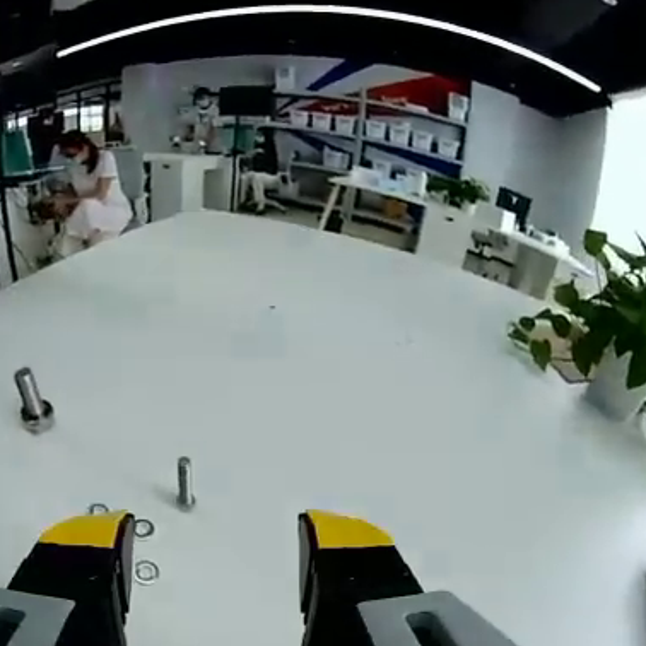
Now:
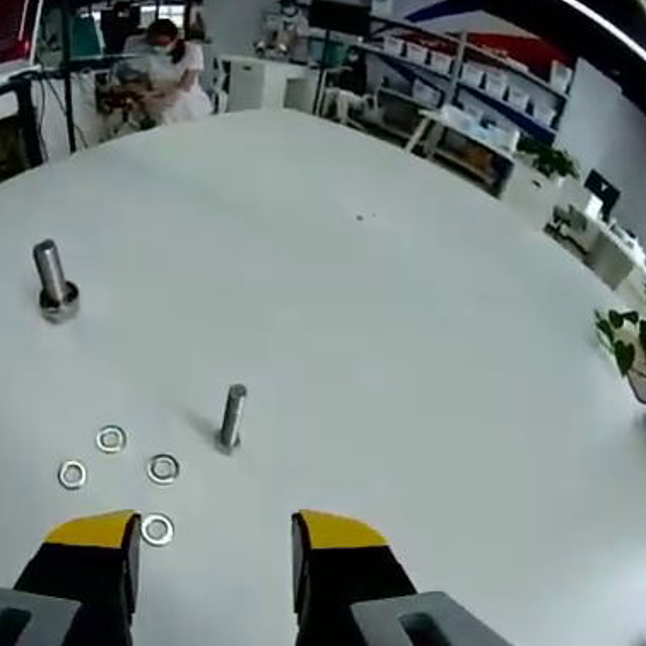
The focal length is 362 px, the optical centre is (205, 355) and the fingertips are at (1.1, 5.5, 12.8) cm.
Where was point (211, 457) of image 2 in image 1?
[176, 516]
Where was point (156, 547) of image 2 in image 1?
[144, 586]
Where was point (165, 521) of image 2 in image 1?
[151, 566]
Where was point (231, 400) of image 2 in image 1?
[182, 469]
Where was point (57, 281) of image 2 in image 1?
[35, 399]
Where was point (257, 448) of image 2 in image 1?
[211, 504]
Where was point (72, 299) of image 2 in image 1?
[49, 413]
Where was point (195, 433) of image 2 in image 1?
[161, 499]
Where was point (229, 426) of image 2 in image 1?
[185, 490]
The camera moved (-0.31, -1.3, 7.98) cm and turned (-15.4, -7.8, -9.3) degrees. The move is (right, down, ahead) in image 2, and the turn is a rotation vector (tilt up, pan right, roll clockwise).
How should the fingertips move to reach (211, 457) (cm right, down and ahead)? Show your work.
In image 1: (176, 516)
Lens distortion: too large to triangulate
Depth ≈ 22.4 cm
Right of the camera ≈ 0.3 cm
Down from the camera ≈ 6.5 cm
Offset = (right, down, depth) - fingertips = (0.3, 6.5, 22.4) - (1.1, 5.5, 12.8) = (-0.8, 1.0, 9.6) cm
Between the fingers? no
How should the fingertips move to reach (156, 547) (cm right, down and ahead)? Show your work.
In image 1: (144, 586)
Lens distortion: too large to triangulate
Depth ≈ 18.5 cm
Right of the camera ≈ -2.8 cm
Down from the camera ≈ 11.0 cm
Offset = (right, down, depth) - fingertips = (-2.8, 11.0, 18.5) - (1.1, 5.5, 12.8) = (-3.9, 5.5, 5.7) cm
Between the fingers? no
